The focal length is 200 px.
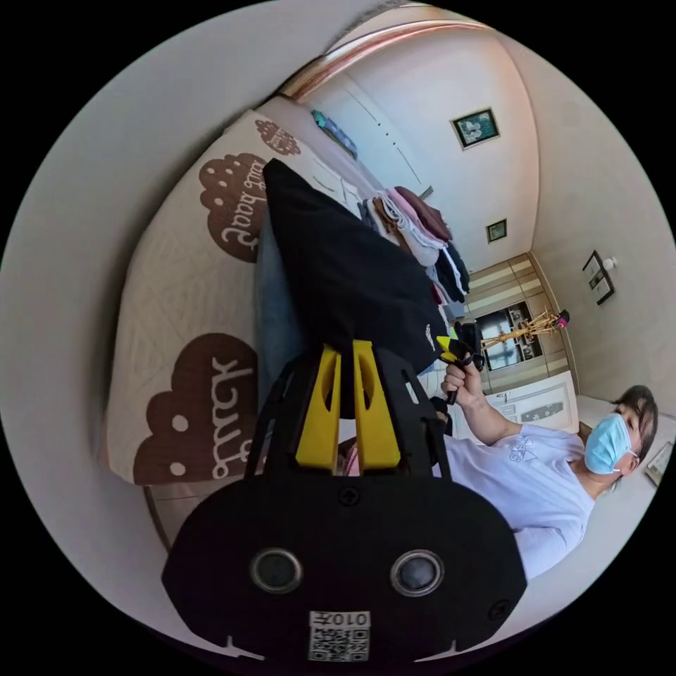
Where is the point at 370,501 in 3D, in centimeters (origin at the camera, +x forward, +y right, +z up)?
(4.5, 0.9, -4.4)

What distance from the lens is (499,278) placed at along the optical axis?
430.9 cm

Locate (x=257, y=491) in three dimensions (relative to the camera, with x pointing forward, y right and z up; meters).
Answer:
(0.047, -0.024, -0.043)

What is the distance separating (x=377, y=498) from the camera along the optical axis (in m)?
0.046

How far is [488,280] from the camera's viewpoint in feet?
14.938

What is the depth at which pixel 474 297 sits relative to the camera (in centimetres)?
489.3

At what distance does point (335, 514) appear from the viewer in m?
0.042

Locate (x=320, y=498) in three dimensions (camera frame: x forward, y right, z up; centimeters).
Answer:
(4.6, -0.5, -4.3)

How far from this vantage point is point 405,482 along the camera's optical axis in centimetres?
4.9

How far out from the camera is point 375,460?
62mm

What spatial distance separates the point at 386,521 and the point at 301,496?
0.025 m

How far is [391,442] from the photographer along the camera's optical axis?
0.068 m

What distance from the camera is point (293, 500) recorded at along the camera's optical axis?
45mm
